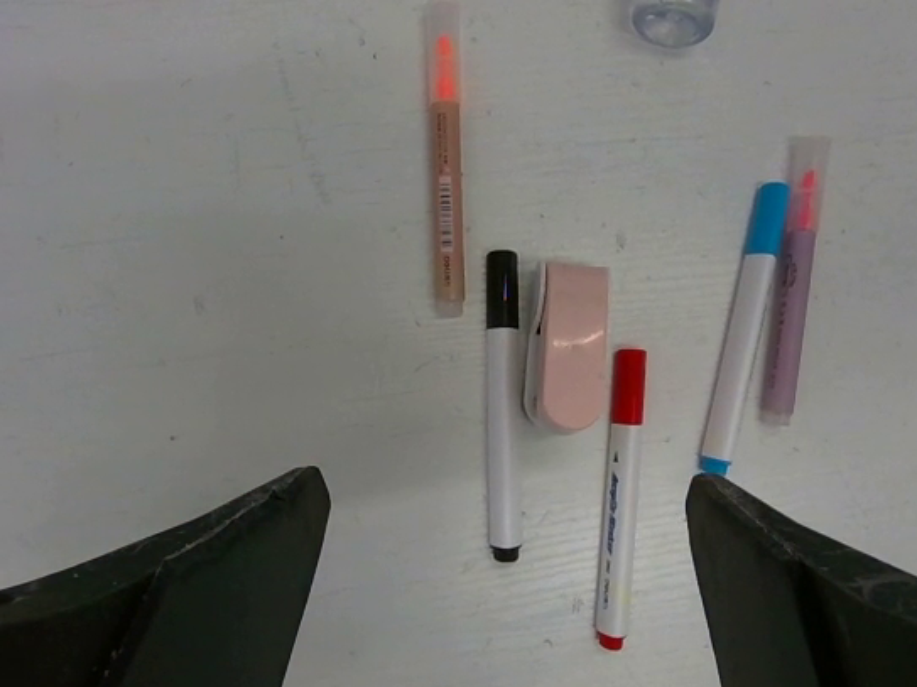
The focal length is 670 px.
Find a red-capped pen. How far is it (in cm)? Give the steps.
Pixel: (620, 490)
Edge pixels: (609, 648), (631, 349)
Apparent span = sqrt((631 - 609)^2 + (648 - 349)^2) = 300 px
Real span ≈ 12.3 cm
Depth = focal length * real span / apparent span = 670 * 12.3 / 300 = 27.5 cm
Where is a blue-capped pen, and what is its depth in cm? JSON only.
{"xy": [743, 321], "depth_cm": 27.2}
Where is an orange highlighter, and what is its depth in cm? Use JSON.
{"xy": [444, 169], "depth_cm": 25.3}
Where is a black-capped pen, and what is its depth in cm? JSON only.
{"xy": [500, 422], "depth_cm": 26.5}
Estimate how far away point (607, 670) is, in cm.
27.9
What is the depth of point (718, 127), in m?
0.27
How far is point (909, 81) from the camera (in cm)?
28.3
